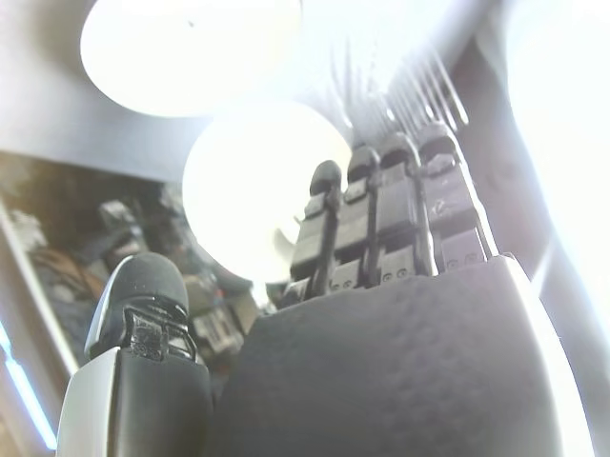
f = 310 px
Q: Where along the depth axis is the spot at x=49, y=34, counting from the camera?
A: 8.7 inches.
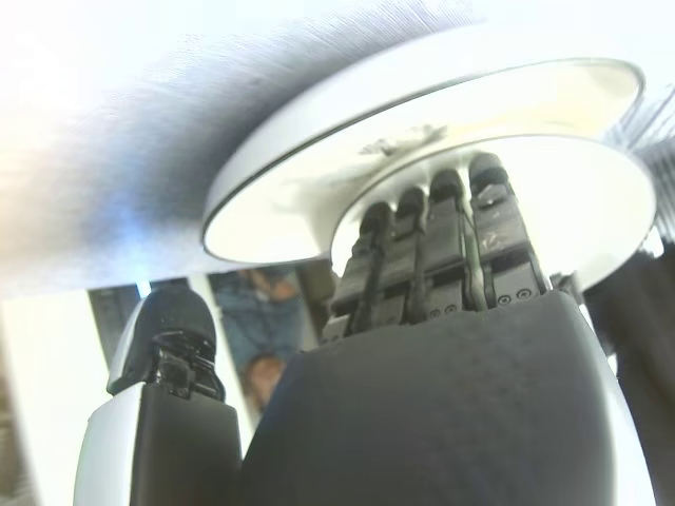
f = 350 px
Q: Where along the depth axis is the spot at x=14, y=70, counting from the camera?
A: 2.8 inches.
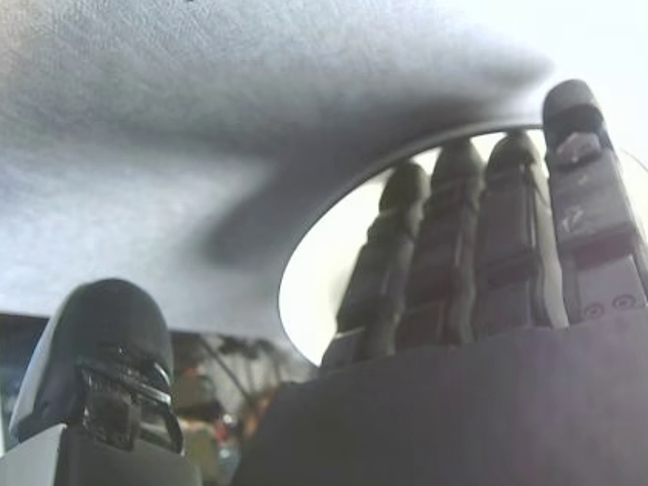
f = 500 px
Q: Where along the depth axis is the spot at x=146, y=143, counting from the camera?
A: 6.4 inches.
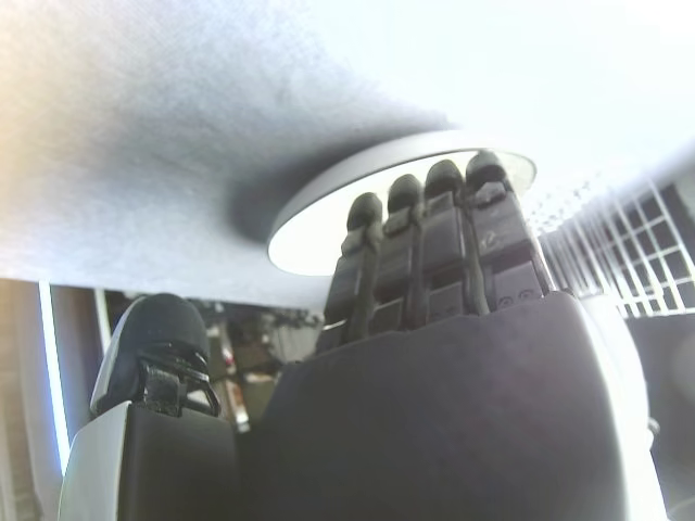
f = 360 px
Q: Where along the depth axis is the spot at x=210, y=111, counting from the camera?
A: 5.6 inches.
